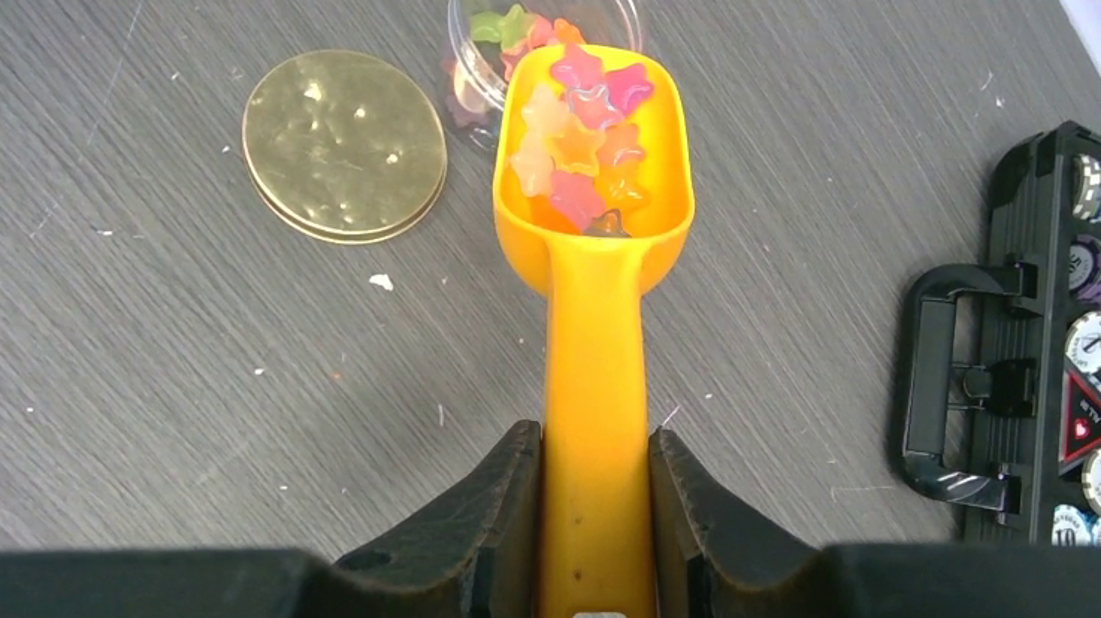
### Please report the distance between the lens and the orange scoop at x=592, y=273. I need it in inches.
6.1

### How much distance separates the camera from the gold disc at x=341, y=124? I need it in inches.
10.9

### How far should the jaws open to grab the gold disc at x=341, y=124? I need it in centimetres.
8.1

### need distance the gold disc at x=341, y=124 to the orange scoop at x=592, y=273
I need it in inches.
7.3

